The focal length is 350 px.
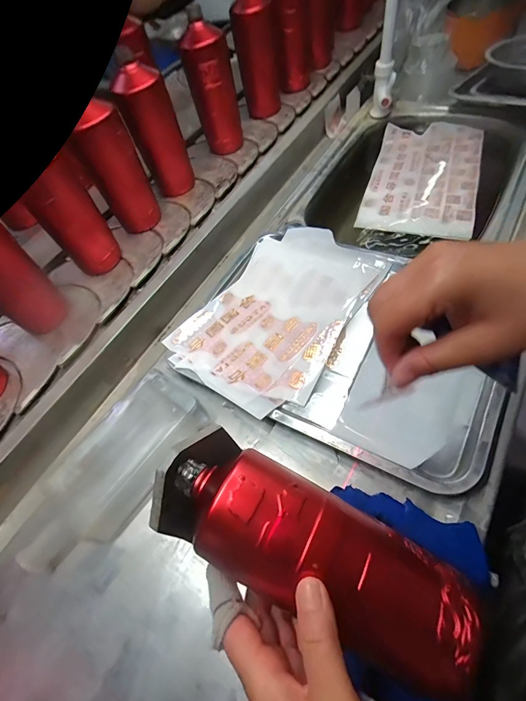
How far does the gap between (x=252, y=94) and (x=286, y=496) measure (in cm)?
85.5

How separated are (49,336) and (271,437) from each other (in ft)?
1.225

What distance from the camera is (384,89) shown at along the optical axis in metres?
0.701

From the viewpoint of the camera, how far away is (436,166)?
65.9 cm

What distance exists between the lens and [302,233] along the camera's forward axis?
549 mm

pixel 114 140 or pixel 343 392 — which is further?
pixel 114 140

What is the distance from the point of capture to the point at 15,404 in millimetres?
467

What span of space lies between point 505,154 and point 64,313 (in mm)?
806

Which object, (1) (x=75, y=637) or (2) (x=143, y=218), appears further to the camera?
(2) (x=143, y=218)

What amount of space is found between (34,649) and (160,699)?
0.466 feet

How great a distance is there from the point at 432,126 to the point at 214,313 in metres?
0.622

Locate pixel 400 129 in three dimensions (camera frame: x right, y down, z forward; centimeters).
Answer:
(28.6, -46.2, 72.9)

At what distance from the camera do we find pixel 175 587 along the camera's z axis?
0.342 meters

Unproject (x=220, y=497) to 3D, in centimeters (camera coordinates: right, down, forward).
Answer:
(-3.0, 10.4, 24.6)

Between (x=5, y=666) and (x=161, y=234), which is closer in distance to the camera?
(x=5, y=666)

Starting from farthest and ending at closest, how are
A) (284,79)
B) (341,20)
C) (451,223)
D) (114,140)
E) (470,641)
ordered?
1. (341,20)
2. (284,79)
3. (451,223)
4. (114,140)
5. (470,641)

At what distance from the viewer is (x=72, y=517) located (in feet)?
1.163

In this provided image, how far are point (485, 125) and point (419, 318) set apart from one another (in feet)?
2.409

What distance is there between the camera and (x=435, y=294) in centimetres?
19.0

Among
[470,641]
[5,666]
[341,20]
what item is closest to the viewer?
[470,641]

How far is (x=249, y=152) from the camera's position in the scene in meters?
0.694

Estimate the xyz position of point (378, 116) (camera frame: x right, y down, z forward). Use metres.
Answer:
(0.249, -0.504, 0.754)

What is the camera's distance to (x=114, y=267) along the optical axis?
0.593 metres
